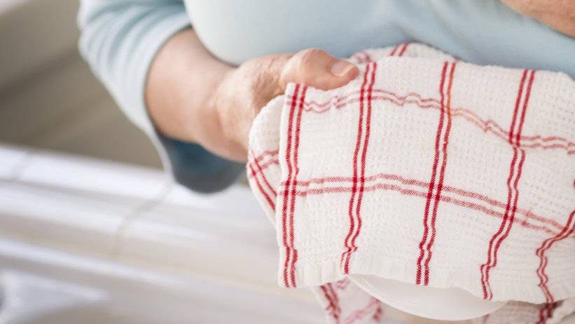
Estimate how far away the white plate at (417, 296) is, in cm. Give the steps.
Edges: (351, 283), (502, 306)
Real span: about 7.7 cm
Span in pixels = sqrt((502 - 351)^2 + (306 - 283)^2) = 153 px
Focal length: about 2940 px
Depth = focal length * real span / span in pixels = 2940 * 7.7 / 153 = 148.0 cm
